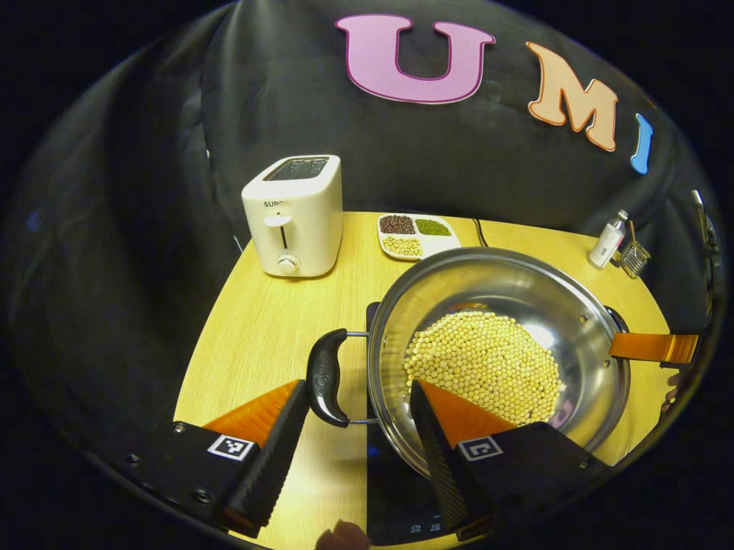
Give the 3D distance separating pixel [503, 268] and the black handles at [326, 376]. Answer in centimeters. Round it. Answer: roughly 22 cm
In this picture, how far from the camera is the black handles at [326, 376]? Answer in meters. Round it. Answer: Around 0.14 m.
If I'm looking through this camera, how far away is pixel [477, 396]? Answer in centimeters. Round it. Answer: Estimated at 19 cm.
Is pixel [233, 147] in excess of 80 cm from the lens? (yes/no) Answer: No
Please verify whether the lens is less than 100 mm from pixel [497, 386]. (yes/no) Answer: No
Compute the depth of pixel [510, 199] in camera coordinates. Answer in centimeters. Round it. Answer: The camera is 51 cm from pixel [510, 199].
